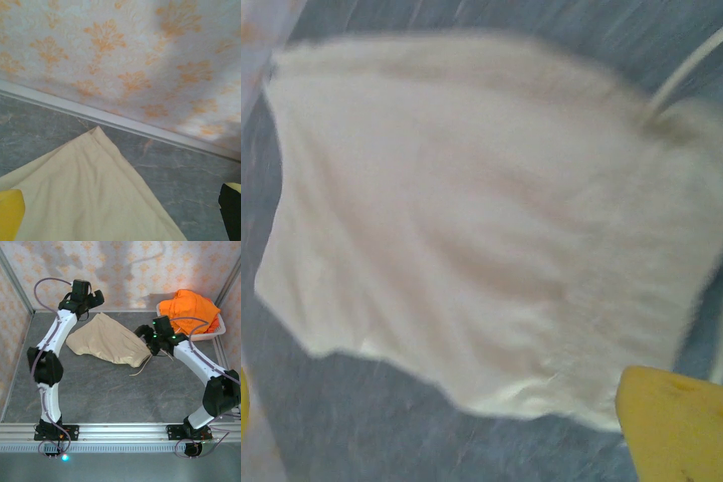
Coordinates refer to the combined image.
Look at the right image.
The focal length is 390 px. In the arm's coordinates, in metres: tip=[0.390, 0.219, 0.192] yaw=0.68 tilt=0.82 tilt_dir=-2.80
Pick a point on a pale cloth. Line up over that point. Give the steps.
Pale cloth: pixel (488, 231)
Spot straight below the gripper: (622, 275)
Gap right in the image ≈ -0.083 m
Gap up in the image ≈ 0.008 m
Image right, in the arm's axes = (cos(yaw), sin(yaw)) = (cos(0.68), sin(0.68)) = (0.778, 0.629)
Image up, in the arm's axes = (-sin(yaw), cos(yaw)) = (-0.629, 0.778)
Move = gap right · image right + gap up · image up = -0.083 · (0.778, 0.629) + 0.008 · (-0.629, 0.778) = (-0.070, -0.046) m
Target = tip + move = (0.390, 0.219) + (-0.070, -0.046) = (0.320, 0.173) m
Distance to move = √((-0.070)² + (-0.046)²) = 0.084 m
Lined up before the move (within 0.02 m)? 0.084 ≥ 0.02, so no
